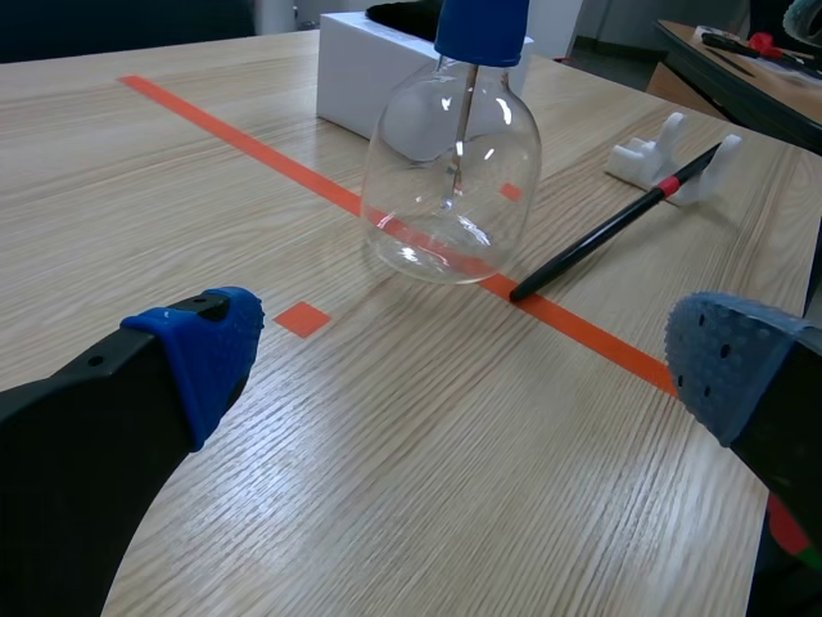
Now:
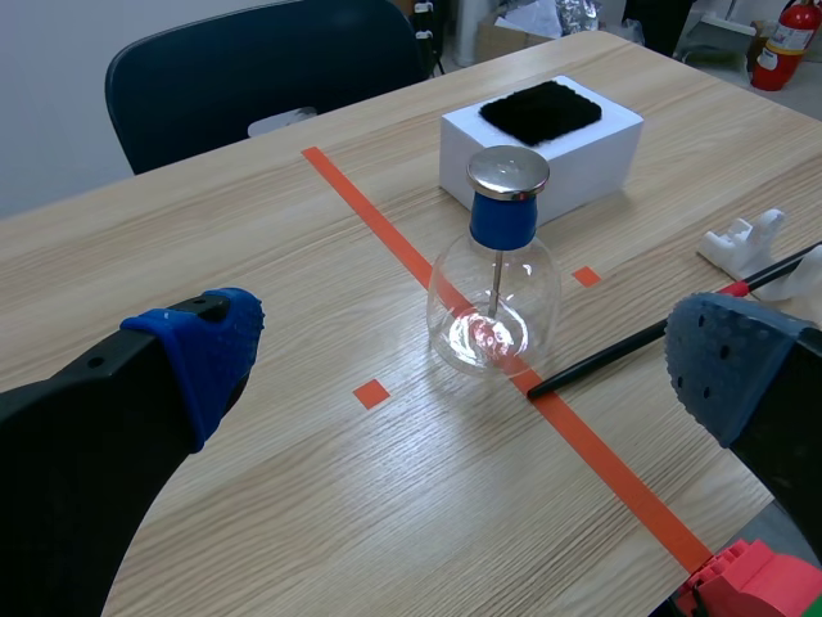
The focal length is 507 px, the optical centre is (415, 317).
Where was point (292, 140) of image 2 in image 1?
[99, 68]
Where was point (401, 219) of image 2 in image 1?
[279, 142]
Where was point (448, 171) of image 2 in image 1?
[331, 89]
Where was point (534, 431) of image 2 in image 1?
[535, 335]
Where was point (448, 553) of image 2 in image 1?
[498, 502]
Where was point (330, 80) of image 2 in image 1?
[141, 26]
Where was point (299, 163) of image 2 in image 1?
[116, 89]
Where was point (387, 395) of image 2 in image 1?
[326, 318]
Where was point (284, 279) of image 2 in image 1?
[122, 201]
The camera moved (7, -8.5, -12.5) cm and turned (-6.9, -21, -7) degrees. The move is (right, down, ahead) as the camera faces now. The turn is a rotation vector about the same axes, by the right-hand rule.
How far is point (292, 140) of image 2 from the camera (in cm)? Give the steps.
Same point in image 1: (99, 68)
Lens distortion: small
With the camera's turn undone = (99, 68) rotated by (6.9, 21, 7) degrees = (337, 3)
Parallax in y = 3 - 140 = -137 px
Pixels from centre = 3 - 317 = -314 px
Depth = (focal length * move down - pixels from centre * move ahead) / parallax = (507 * (-8.5) - (-314) * (-12.5)) / (-137) = (-4309.5 - 3925) / (-137) = -8234.5 / (-137) = 60.1 cm
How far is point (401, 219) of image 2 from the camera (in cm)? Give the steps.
Same point in image 1: (279, 142)
Lens distortion: small
With the camera's turn undone = (279, 142) rotated by (6.9, 21, 7) degrees = (493, 70)
Parallax in y = 70 - 219 = -149 px
Pixels from centre = 70 - 317 = -247 px
Depth = (focal length * move down - pixels from centre * move ahead) / parallax = (507 * (-8.5) - (-247) * (-12.5)) / (-149) = (-4309.5 - 3087.5) / (-149) = -7397 / (-149) = 49.6 cm
